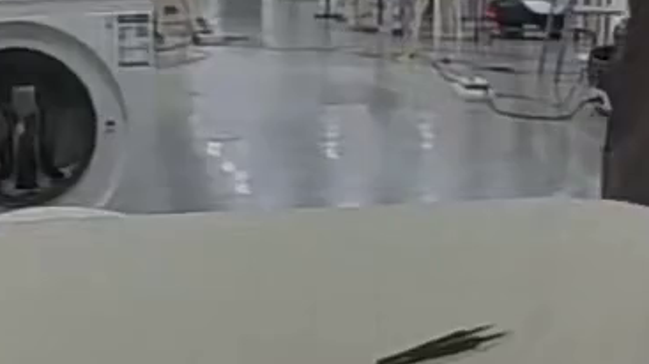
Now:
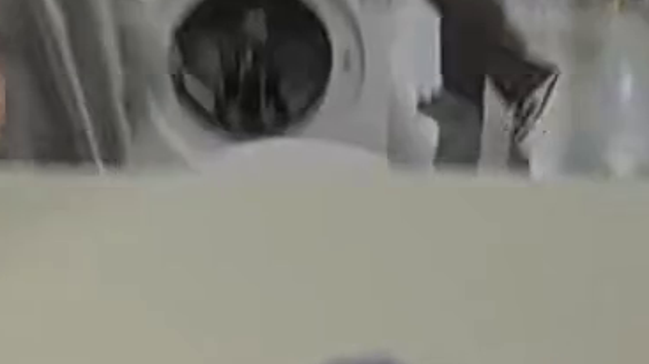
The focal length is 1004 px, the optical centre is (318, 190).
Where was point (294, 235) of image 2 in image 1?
[5, 284]
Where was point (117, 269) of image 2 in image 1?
out of view
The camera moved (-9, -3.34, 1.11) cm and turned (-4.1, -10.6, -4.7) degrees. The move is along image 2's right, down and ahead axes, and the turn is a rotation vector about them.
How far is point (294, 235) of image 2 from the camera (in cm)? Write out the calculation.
Same point in image 1: (5, 284)
Lens distortion: too large to triangulate
Depth by eye ≈ 82.6 cm
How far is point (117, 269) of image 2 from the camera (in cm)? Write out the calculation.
Same point in image 1: out of view, so can't triangulate
Depth by eye ≈ 74.5 cm
